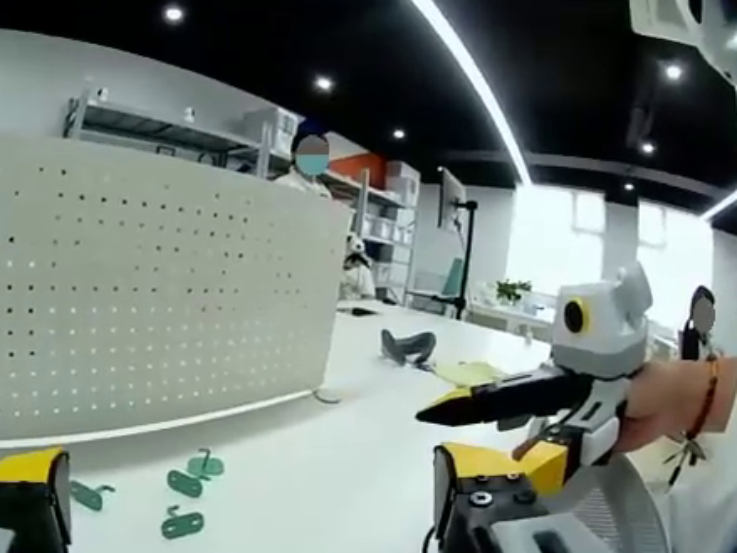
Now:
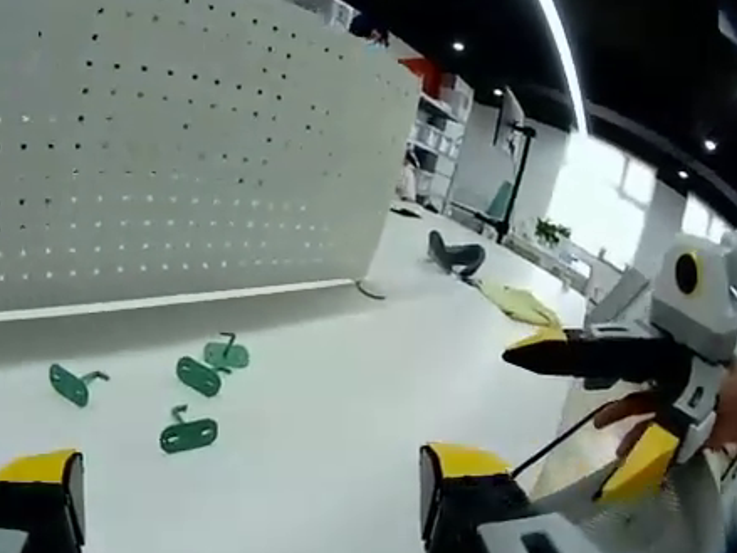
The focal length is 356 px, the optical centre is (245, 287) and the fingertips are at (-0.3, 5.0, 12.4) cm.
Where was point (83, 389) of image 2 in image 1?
[97, 497]
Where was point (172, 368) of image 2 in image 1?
[163, 480]
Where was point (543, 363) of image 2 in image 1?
[452, 417]
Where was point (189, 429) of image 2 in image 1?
[182, 521]
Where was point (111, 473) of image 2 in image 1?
out of view
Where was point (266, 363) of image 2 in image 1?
[240, 471]
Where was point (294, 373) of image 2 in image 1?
[263, 476]
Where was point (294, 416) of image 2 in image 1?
[265, 507]
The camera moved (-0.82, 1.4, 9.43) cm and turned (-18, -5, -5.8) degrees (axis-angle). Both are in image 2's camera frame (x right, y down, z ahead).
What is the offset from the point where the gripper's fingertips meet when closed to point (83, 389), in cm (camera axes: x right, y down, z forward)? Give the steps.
In image 1: (97, 497)
Lens distortion: too large to triangulate
Depth by eye ~ 24.5 cm
Right of the camera ~ -12.5 cm
Down from the camera ~ 7.8 cm
Offset = (right, down, depth) - fingertips = (-12.5, 7.8, 24.5) - (-0.3, 5.0, 12.4) = (-12.2, 2.8, 12.1) cm
Between the fingers? no
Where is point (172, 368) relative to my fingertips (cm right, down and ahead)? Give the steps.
In image 1: (163, 480)
Lens distortion: too large to triangulate
Depth by eye ~ 31.9 cm
Right of the camera ~ -6.8 cm
Down from the camera ~ 7.6 cm
Offset = (right, down, depth) - fingertips = (-6.8, 7.6, 31.9) - (-0.3, 5.0, 12.4) = (-6.5, 2.6, 19.5) cm
Between the fingers? no
